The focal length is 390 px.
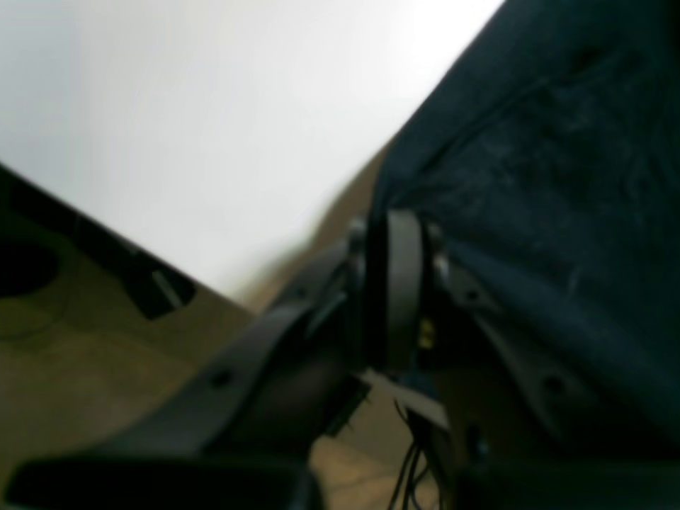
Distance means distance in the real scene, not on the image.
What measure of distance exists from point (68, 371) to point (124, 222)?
0.93 metres

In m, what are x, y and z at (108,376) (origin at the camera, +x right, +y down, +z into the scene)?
(-0.490, 0.260, 0.882)

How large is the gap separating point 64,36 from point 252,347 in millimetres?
109

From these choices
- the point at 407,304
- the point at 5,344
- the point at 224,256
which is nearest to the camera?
the point at 407,304

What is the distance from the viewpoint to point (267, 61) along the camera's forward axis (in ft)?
0.40

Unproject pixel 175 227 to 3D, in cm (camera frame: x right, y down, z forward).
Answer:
(-5.3, -0.9, 13.3)

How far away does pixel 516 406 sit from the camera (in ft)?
0.20

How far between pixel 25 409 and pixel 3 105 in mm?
1022

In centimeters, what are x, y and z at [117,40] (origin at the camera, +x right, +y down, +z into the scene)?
(-6.3, -6.2, 11.9)

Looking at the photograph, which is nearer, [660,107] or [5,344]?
[660,107]

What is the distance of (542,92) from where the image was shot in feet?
0.41

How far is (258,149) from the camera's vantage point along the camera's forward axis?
0.13 m

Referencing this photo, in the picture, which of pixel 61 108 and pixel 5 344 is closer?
pixel 61 108

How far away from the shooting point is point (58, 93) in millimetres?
121

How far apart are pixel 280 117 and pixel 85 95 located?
0.182ft

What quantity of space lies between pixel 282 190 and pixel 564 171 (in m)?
0.10

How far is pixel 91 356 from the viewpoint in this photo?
87.1 centimetres

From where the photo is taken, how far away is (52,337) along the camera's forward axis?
859mm

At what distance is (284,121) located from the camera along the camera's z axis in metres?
0.13

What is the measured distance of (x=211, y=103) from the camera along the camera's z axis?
125 millimetres

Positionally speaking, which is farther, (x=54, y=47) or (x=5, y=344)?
(x=5, y=344)

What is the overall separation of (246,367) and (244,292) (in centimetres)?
7.5

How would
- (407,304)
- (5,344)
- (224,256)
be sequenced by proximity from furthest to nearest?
(5,344) → (224,256) → (407,304)
